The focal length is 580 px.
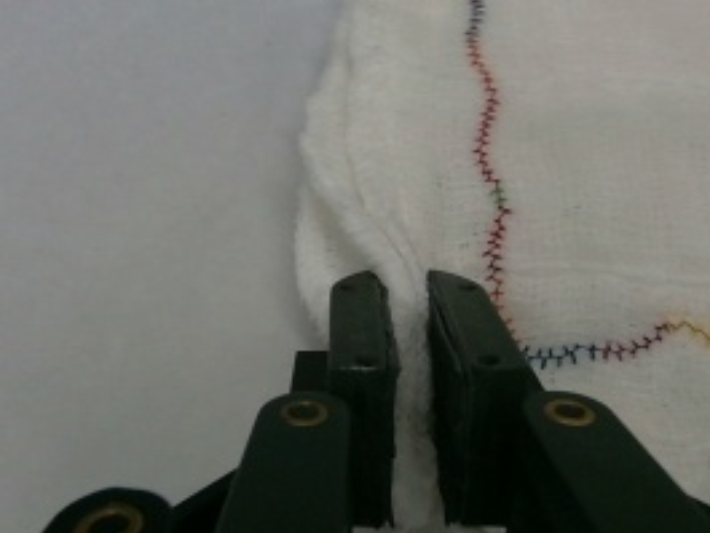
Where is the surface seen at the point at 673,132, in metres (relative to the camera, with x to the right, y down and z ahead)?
(0.060, -0.025, 0.111)

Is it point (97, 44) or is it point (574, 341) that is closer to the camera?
point (574, 341)

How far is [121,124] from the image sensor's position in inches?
5.90

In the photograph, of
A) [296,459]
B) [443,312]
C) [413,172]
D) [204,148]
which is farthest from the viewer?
[204,148]

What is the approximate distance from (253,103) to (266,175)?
2.4 centimetres

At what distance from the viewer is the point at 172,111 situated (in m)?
0.152

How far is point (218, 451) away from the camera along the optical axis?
0.367 feet

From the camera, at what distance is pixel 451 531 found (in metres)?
0.090

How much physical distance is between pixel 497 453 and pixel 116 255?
9.7cm

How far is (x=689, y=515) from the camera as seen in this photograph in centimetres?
5.2

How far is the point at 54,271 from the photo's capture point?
13.0cm

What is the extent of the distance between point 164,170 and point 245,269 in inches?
1.39

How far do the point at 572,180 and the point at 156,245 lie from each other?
90mm

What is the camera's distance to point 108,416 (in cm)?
11.5

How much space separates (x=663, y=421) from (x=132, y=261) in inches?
4.29

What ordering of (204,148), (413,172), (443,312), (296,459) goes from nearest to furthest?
(296,459), (443,312), (413,172), (204,148)

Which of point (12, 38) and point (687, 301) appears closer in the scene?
point (687, 301)

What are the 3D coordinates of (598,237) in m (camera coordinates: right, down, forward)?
(0.040, -0.005, 0.096)

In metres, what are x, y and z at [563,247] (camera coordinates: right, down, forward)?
(0.034, -0.003, 0.096)

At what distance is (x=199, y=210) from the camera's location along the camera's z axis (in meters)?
0.138

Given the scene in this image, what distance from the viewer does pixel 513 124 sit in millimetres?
111

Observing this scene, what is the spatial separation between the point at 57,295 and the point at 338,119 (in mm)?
73

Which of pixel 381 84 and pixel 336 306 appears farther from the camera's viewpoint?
pixel 381 84
